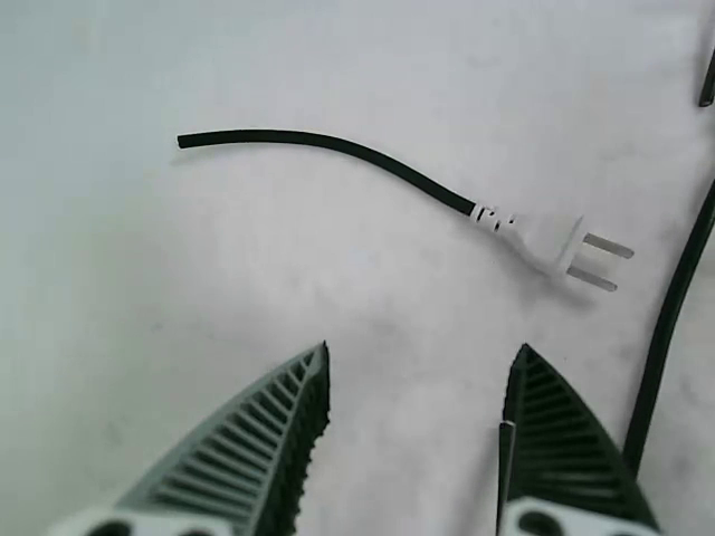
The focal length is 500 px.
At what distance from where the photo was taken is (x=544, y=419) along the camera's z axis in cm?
9.9

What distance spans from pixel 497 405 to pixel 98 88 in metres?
0.23

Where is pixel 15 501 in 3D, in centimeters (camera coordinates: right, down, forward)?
(-13.0, 8.9, 19.0)

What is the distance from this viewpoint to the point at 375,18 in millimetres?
226

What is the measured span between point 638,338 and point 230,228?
0.15 meters

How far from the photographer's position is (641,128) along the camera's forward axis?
0.615 feet

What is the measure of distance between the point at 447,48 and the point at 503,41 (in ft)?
0.07

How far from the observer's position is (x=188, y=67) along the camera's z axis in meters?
0.24

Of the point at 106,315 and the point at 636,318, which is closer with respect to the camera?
the point at 636,318

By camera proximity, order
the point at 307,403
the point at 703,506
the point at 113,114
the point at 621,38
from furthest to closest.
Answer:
the point at 113,114, the point at 621,38, the point at 703,506, the point at 307,403

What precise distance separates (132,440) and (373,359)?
0.10 m

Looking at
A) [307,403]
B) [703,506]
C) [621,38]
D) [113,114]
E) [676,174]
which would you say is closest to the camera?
[307,403]

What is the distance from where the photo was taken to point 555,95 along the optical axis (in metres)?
0.20

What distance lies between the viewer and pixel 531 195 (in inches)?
7.39

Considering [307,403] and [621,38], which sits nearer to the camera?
[307,403]

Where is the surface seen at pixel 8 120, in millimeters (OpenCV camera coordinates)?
(-173, -73, 250)

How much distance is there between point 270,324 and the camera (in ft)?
0.63

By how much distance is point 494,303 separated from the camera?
7.03 inches

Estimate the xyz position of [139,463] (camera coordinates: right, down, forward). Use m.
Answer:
(-0.080, 0.072, 0.185)

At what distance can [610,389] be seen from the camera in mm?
164

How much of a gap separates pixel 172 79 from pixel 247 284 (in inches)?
4.37

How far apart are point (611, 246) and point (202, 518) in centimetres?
14.9
